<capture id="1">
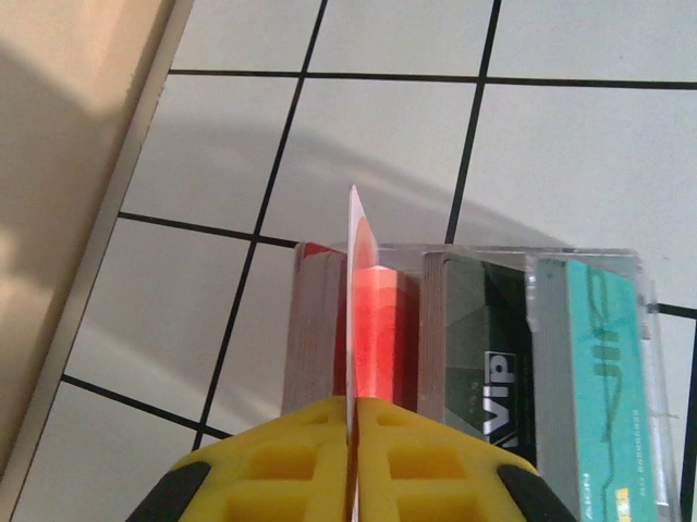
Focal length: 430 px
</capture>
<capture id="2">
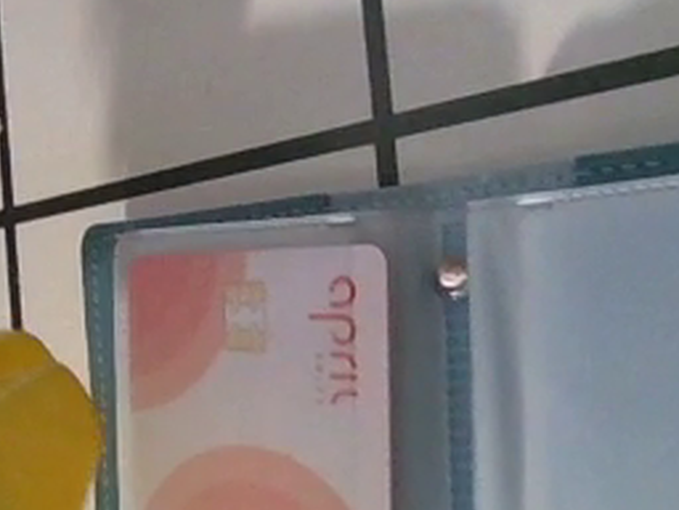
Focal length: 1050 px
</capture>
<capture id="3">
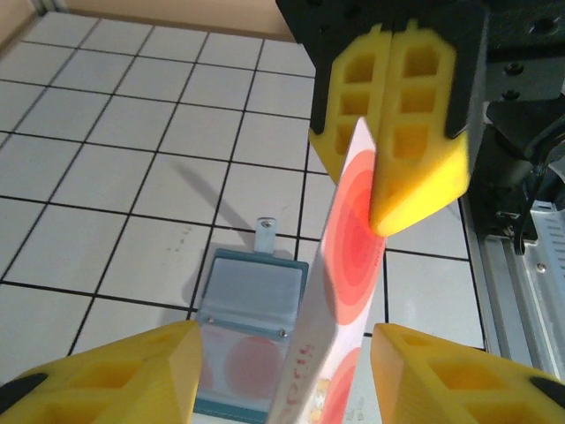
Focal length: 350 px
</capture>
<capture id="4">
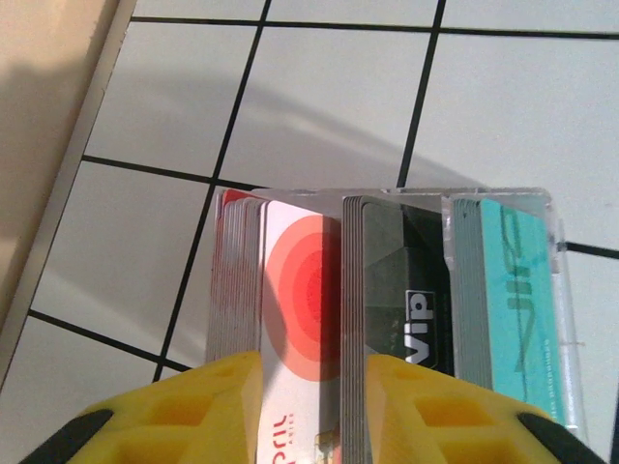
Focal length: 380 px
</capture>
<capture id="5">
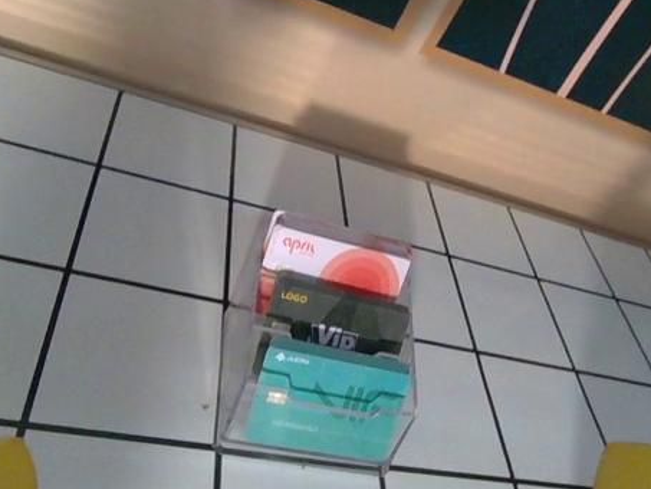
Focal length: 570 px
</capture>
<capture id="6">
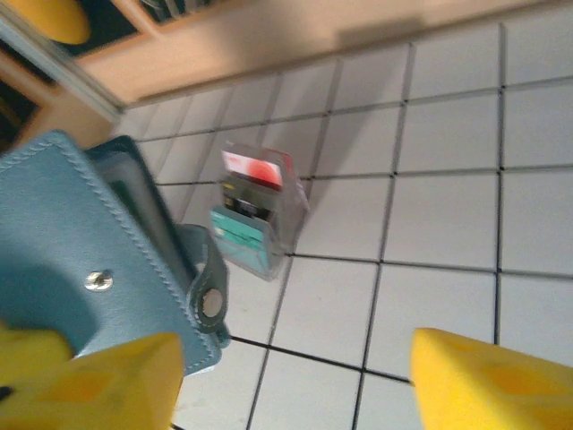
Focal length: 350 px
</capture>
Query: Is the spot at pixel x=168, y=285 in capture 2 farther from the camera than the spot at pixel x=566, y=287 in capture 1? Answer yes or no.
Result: Yes.
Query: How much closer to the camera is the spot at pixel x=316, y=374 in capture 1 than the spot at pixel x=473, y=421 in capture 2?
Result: 43 millimetres.
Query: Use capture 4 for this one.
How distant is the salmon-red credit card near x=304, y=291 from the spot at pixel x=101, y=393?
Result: About 157 millimetres.
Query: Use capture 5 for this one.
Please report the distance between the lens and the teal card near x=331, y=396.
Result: About 308 millimetres.
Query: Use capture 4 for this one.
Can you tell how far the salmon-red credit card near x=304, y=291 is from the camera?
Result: About 117 millimetres.
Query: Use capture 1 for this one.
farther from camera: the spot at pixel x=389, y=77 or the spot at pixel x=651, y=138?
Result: The spot at pixel x=389, y=77.
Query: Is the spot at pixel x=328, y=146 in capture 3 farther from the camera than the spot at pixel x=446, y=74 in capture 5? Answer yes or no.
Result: No.
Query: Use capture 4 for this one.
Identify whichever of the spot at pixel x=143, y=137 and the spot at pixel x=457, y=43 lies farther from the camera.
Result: The spot at pixel x=143, y=137.
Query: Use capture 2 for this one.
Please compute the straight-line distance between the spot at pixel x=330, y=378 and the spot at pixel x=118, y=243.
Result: About 60 millimetres.
